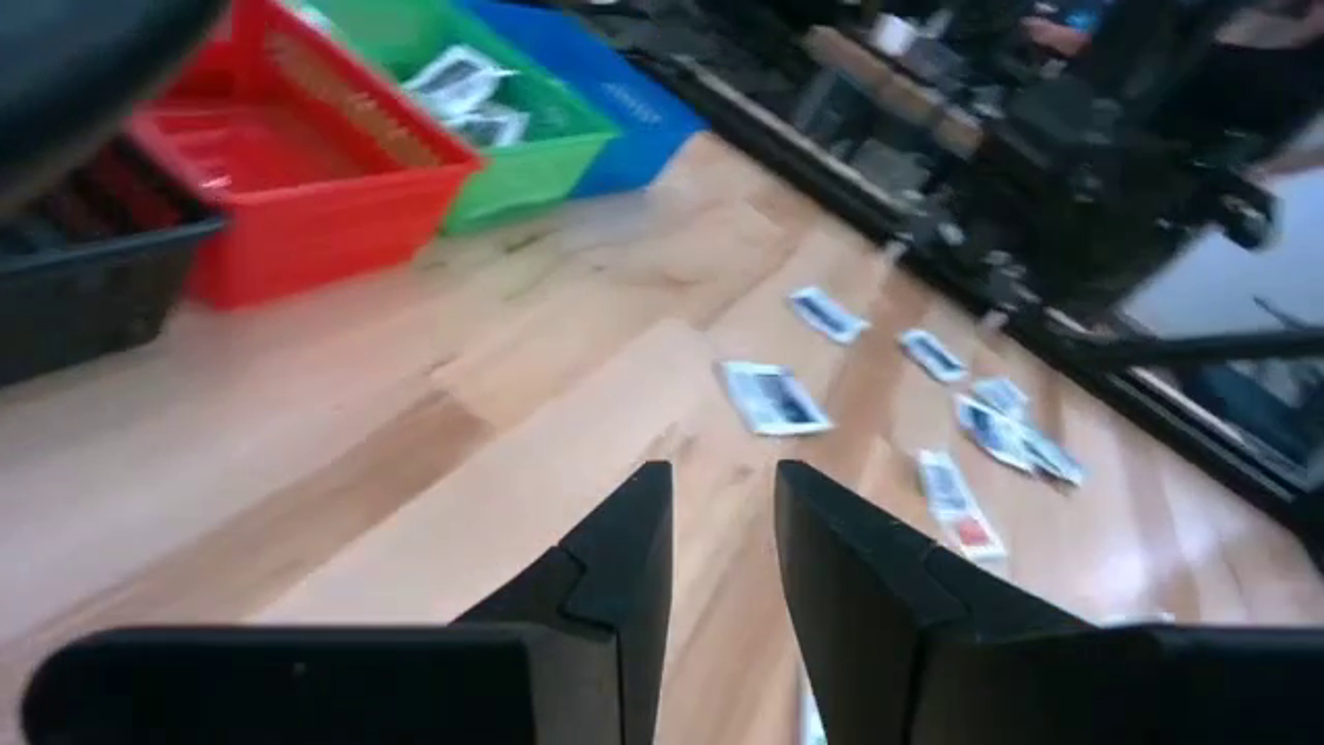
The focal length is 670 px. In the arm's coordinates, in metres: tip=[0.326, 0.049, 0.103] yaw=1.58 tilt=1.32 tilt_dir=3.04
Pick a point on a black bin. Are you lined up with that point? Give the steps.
Black bin: at (121, 267)
Where the gripper would land if lowered straight down: below the picture
Gap right in the picture: about -0.140 m
Gap up in the picture: about 0.078 m
Picture right, in the arm's axes = (cos(yaw), sin(yaw)) = (cos(1.58), sin(1.58)) = (-0.009, 1.000)
Picture up, in the arm's axes = (-sin(yaw), cos(yaw)) = (-1.000, -0.009)
Move = gap right * picture right + gap up * picture up = -0.140 * (-0.009, 1.000) + 0.078 * (-1.000, -0.009) = (-0.077, -0.141) m
Goal = tip + move = (0.326, 0.049) + (-0.077, -0.141) = (0.249, -0.092) m
Length of the move = sqrt((-0.077)^2 + (-0.141)^2) = 0.161 m
Lined up (within 0.02 m)? 0.161 >= 0.02, so no
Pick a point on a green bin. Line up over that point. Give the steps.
Green bin: at (522, 185)
Where the gripper would land if lowered straight down: below the picture
Gap right in the picture: about -0.061 m
Gap up in the picture: about 0.249 m
Picture right, in the arm's axes = (cos(yaw), sin(yaw)) = (cos(1.58), sin(1.58)) = (-0.009, 1.000)
Picture up, in the arm's axes = (-sin(yaw), cos(yaw)) = (-1.000, -0.009)
Move = gap right * picture right + gap up * picture up = -0.061 * (-0.009, 1.000) + 0.249 * (-1.000, -0.009) = (-0.248, -0.063) m
Goal = tip + move = (0.326, 0.049) + (-0.248, -0.063) = (0.078, -0.014) m
Length of the move = sqrt((-0.248)^2 + (-0.063)^2) = 0.256 m
Already lined up (within 0.02 m)? 0.256 >= 0.02, so no
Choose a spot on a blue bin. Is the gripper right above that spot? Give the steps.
Blue bin: at (658, 127)
Where the gripper would land if lowered straight down: below the picture
Gap right in the picture: about -0.001 m
Gap up in the picture: about 0.344 m
Picture right, in the arm's axes = (cos(yaw), sin(yaw)) = (cos(1.58), sin(1.58)) = (-0.009, 1.000)
Picture up, in the arm's axes = (-sin(yaw), cos(yaw)) = (-1.000, -0.009)
Move = gap right * picture right + gap up * picture up = -0.001 * (-0.009, 1.000) + 0.344 * (-1.000, -0.009) = (-0.344, -0.004) m
Goal = tip + move = (0.326, 0.049) + (-0.344, -0.004) = (-0.018, 0.045) m
Length of the move = sqrt((-0.344)^2 + (-0.004)^2) = 0.344 m
Lined up (within 0.02 m)? 0.344 >= 0.02, so no
